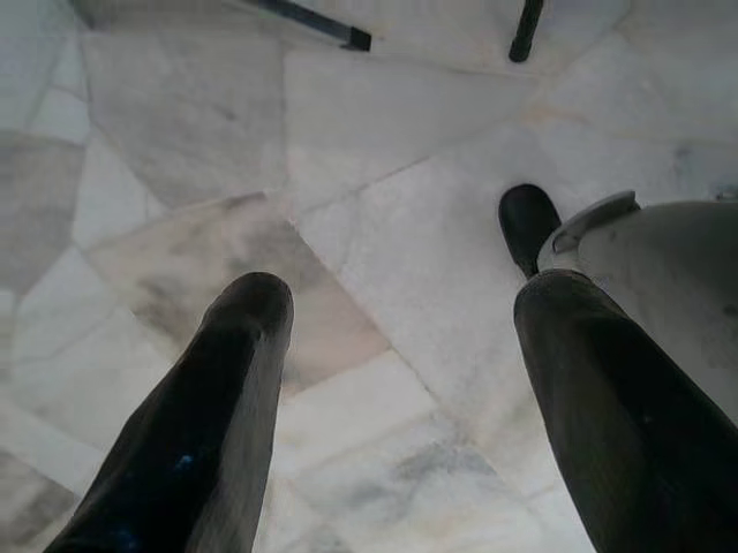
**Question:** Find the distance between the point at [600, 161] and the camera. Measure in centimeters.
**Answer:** 54.3 cm.

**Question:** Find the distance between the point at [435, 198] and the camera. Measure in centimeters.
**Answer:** 58.2 cm.

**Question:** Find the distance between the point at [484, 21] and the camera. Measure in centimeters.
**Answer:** 53.5 cm.

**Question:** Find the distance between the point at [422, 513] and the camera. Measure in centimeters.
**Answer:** 66.0 cm.

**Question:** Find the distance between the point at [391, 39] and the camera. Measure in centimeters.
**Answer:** 55.4 cm.

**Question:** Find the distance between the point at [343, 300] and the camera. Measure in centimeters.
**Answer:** 62.2 cm.

